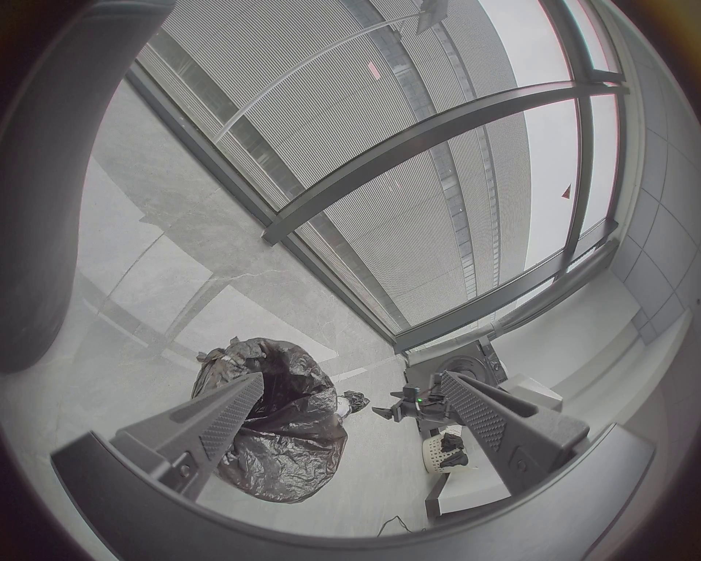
front-most of point (205, 155), point (475, 282):
point (205, 155)
point (475, 282)–point (518, 217) distance:
0.59 m
front-most of point (518, 217), point (226, 190):
point (226, 190)
point (218, 225) distance from viewpoint:
0.55 m
